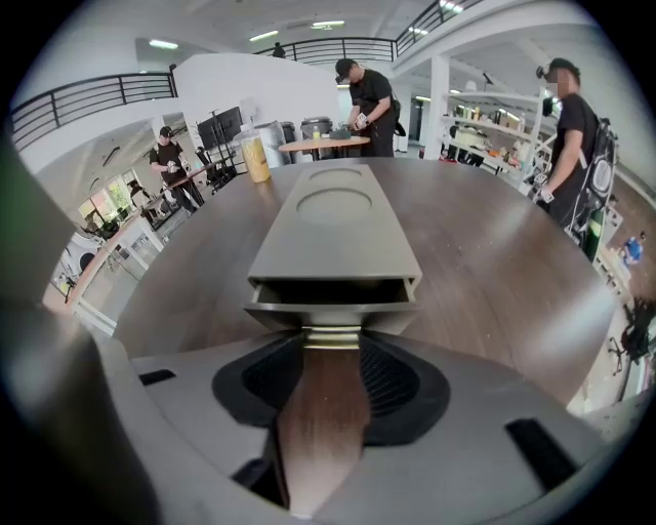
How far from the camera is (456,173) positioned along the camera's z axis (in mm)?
420

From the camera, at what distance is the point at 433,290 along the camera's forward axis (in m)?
0.152

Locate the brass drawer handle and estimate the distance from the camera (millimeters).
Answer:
[331,336], 97 millimeters

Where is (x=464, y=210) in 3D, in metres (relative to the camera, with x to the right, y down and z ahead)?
(0.282, -0.098, 0.255)

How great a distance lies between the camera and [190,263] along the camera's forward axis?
21.8 cm

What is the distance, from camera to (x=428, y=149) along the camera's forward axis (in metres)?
2.333

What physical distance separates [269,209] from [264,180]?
22.4 cm

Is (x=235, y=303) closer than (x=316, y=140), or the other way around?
(x=235, y=303)

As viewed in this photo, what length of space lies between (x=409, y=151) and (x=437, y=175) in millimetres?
6799

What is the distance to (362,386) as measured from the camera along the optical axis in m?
0.098

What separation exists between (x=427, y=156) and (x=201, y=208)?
11.858ft

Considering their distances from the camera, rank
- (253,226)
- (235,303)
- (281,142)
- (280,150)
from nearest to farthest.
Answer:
1. (235,303)
2. (253,226)
3. (280,150)
4. (281,142)

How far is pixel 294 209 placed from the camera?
15.6 cm

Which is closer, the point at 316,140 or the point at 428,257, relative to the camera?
the point at 428,257

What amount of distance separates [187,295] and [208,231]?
167 millimetres

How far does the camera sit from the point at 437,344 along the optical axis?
115 millimetres

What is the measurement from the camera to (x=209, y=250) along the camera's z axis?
235mm

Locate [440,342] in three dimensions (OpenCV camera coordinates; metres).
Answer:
(0.102, 0.079, 0.115)

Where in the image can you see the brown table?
(493, 267)

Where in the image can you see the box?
(333, 237)
